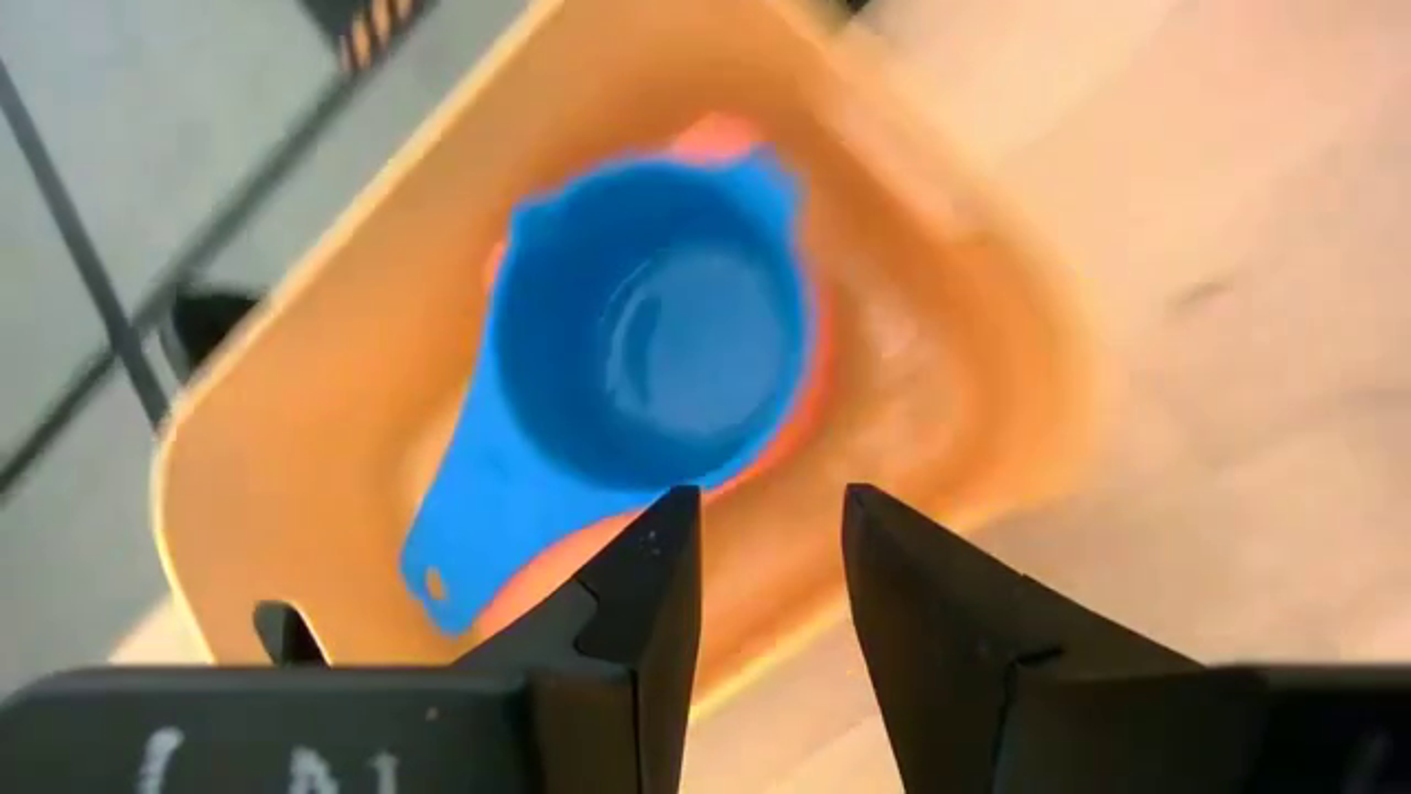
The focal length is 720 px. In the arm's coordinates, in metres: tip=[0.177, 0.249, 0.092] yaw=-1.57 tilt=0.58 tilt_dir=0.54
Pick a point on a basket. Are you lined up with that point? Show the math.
Basket: pixel (289, 442)
Spot straight below the gripper: (855, 517)
Gap right in the image ≈ -0.145 m
Gap up in the image ≈ 0.020 m
Image right, in the arm's axes = (cos(yaw), sin(yaw)) = (cos(-1.57), sin(-1.57)) = (0.001, -1.000)
Image up, in the arm's axes = (-sin(yaw), cos(yaw)) = (1.000, 0.001)
Move = gap right × image right + gap up × image up = -0.145 × (0.001, -1.000) + 0.020 × (1.000, 0.001) = (0.020, 0.145) m
Target = tip + move = (0.177, 0.249) + (0.020, 0.145) = (0.197, 0.394) m
Distance to move = √(0.020² + 0.145²) = 0.146 m
Lined up (within 0.02 m)? 0.146 ≥ 0.02, so no
